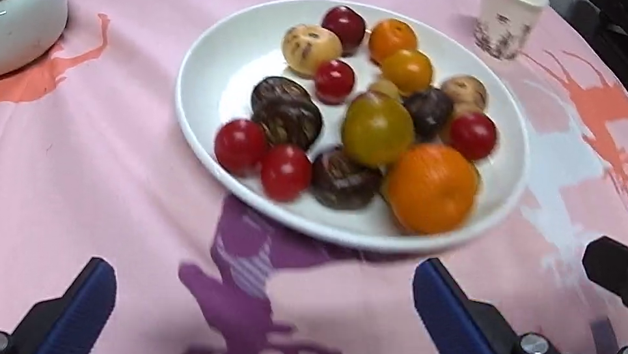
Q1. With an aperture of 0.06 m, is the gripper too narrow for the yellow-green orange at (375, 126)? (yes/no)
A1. no

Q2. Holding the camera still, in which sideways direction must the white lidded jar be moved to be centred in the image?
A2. right

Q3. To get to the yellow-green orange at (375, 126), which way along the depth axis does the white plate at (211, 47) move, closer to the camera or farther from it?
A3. closer

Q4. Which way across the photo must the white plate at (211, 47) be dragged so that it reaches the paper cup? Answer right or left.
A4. right

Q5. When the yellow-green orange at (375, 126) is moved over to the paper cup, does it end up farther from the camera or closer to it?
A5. farther

